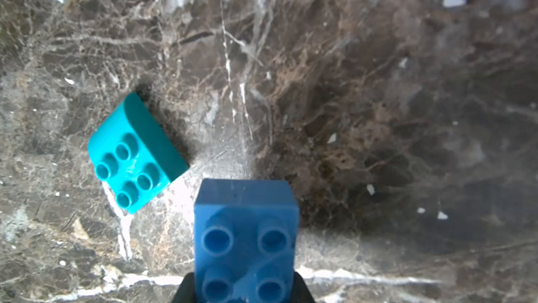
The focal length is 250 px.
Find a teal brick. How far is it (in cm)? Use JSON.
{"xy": [135, 157], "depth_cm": 11.6}
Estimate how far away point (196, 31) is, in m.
0.12
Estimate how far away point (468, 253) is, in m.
0.11
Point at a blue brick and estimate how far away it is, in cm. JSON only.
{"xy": [243, 256], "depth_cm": 7.4}
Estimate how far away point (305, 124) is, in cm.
11.1
